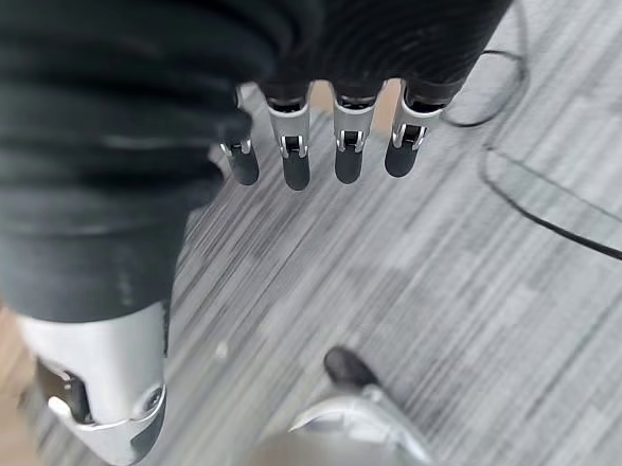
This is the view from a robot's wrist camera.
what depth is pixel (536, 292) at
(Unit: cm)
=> 58.1
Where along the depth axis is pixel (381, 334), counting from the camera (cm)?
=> 59.2
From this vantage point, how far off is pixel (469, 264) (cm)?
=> 60.2
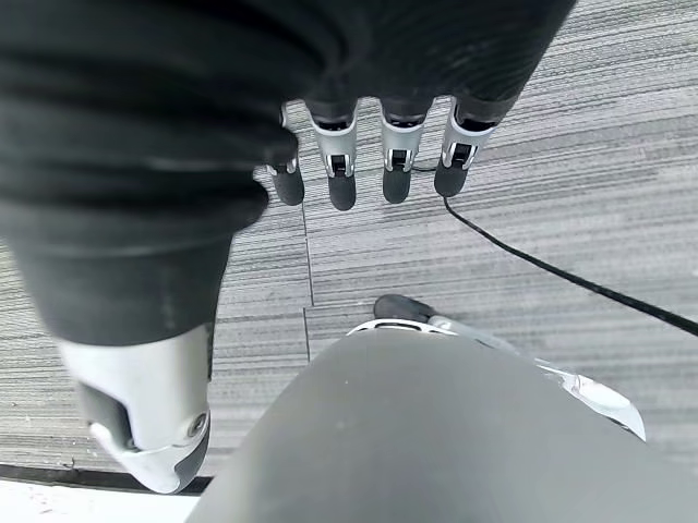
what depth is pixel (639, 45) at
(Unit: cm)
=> 46.8
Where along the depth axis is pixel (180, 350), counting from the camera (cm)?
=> 6.8
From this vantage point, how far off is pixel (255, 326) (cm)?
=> 65.1
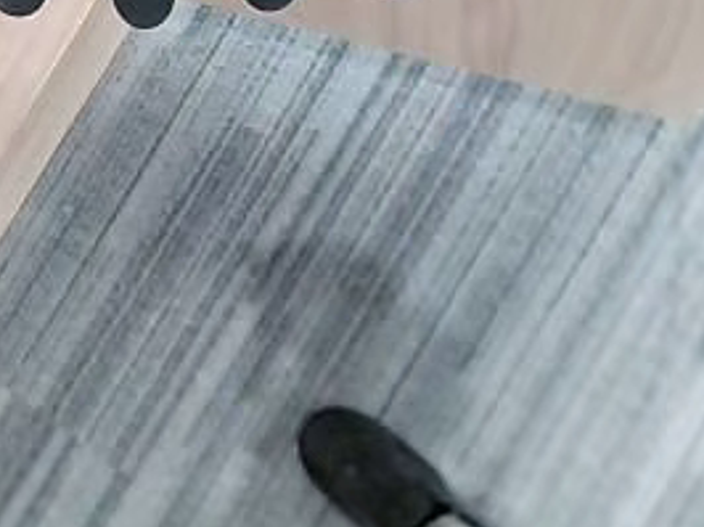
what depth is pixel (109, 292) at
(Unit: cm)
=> 62.8
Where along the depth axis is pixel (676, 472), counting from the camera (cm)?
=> 61.4
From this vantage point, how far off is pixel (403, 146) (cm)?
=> 64.3
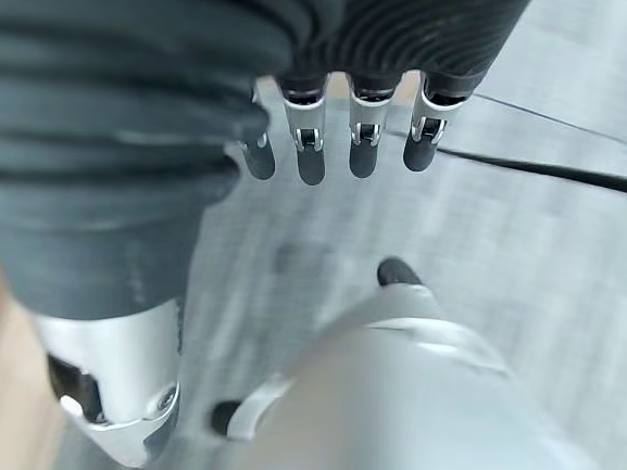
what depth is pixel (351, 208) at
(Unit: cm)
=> 62.6
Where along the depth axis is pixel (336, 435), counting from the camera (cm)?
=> 10.0
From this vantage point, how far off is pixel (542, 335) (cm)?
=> 61.8
